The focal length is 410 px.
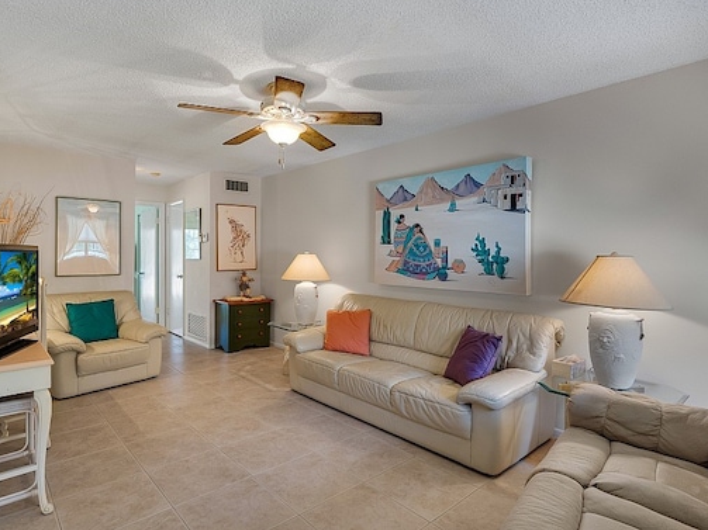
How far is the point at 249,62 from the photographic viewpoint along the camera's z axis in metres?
2.31

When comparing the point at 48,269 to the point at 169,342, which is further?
the point at 169,342

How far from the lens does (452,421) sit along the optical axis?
8.61ft

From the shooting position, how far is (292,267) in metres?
4.67

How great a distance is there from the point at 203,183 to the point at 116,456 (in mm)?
3823

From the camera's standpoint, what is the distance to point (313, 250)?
16.9ft

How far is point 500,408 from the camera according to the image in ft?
8.17

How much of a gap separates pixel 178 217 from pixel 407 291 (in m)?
4.21

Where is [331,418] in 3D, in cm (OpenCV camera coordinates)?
(-19, 125, 336)

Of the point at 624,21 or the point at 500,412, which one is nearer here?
the point at 624,21

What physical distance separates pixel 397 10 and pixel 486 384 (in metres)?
2.14

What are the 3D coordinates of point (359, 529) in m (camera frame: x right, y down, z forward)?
(0.02, 1.30, 2.05)

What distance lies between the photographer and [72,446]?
9.13 feet

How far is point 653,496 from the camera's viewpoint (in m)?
1.54

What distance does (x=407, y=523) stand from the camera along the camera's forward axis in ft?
6.89

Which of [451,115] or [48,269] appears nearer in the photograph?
[451,115]

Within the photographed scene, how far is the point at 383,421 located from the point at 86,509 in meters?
1.90

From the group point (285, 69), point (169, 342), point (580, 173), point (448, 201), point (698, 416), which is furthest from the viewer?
point (169, 342)

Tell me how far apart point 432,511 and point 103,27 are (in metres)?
2.99

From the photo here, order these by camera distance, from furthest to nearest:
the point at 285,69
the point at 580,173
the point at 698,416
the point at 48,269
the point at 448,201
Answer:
the point at 48,269
the point at 448,201
the point at 580,173
the point at 285,69
the point at 698,416

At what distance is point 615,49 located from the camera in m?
2.27

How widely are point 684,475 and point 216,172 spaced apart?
5.34m

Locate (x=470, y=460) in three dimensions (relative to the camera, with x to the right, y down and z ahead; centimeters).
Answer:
(72, 121, 259)
